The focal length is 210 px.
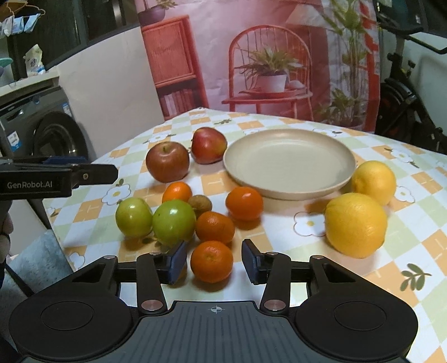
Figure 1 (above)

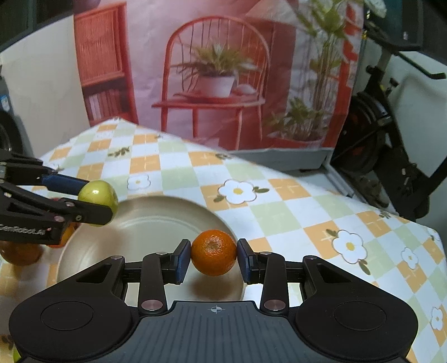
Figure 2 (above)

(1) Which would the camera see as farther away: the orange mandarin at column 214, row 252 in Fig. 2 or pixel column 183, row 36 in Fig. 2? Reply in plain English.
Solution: From the camera's viewpoint, the farther of the orange mandarin at column 214, row 252 in Fig. 2 and pixel column 183, row 36 in Fig. 2 is pixel column 183, row 36 in Fig. 2.
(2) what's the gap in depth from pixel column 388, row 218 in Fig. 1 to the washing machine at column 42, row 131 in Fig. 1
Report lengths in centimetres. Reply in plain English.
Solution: How much farther the washing machine at column 42, row 131 in Fig. 1 is than pixel column 388, row 218 in Fig. 1 from the camera: 58 cm.
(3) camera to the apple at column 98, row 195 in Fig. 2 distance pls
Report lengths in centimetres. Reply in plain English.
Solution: The apple at column 98, row 195 in Fig. 2 appears at a camera distance of 18 cm.
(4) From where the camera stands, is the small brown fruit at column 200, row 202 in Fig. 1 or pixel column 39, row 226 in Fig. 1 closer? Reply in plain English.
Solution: The nearer to the camera, of the small brown fruit at column 200, row 202 in Fig. 1 and pixel column 39, row 226 in Fig. 1, is the small brown fruit at column 200, row 202 in Fig. 1.
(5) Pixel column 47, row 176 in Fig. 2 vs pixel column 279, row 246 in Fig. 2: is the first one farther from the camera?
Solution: No.
